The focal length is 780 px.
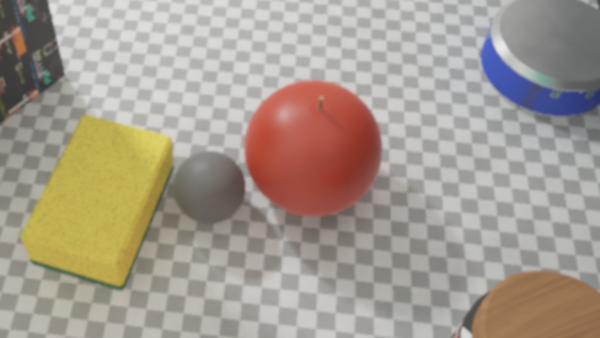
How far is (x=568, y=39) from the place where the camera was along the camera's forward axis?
528mm

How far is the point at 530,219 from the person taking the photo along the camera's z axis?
491 mm

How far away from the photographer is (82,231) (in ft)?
1.37

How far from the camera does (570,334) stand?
1.113 ft

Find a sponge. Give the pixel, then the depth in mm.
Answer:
(99,202), 430 mm

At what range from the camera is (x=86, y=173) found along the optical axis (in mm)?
439

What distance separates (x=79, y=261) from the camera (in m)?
0.42

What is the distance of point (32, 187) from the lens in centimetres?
46.9

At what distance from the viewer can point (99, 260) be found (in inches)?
16.21
